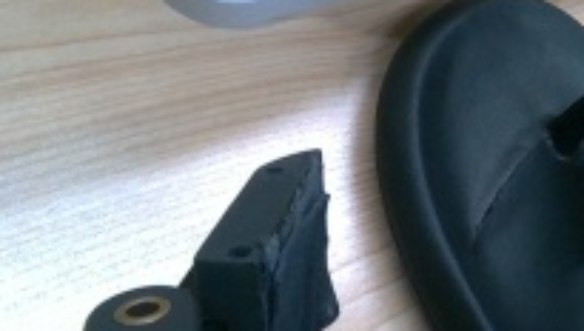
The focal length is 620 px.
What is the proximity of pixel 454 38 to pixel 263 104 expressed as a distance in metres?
0.062

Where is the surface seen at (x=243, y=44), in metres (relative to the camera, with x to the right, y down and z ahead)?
(-0.013, -0.036, 0.194)

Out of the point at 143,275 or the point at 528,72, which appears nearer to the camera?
the point at 143,275

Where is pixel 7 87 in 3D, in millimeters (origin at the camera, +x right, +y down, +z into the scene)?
(-70, -19, 173)

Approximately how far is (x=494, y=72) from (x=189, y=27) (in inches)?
3.68

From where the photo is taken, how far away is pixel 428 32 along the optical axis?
18.9 centimetres

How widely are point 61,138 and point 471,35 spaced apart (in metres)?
0.121

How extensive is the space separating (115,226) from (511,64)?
12.7 centimetres

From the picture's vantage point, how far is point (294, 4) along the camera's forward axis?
0.198m

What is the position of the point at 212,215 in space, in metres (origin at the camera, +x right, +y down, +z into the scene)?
(-0.020, 0.013, 0.171)

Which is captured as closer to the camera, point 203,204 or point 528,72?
point 203,204

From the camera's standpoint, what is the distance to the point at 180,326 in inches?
2.74

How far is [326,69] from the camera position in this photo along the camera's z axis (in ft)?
0.648

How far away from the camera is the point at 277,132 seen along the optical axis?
0.609ft

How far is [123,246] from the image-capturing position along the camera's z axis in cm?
16.3

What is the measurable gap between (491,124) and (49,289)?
0.415 feet

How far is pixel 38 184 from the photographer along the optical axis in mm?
165

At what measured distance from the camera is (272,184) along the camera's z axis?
95mm

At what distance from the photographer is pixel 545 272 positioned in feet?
0.554

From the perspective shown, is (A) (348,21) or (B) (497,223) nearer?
(B) (497,223)

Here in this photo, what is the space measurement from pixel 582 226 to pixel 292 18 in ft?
0.370
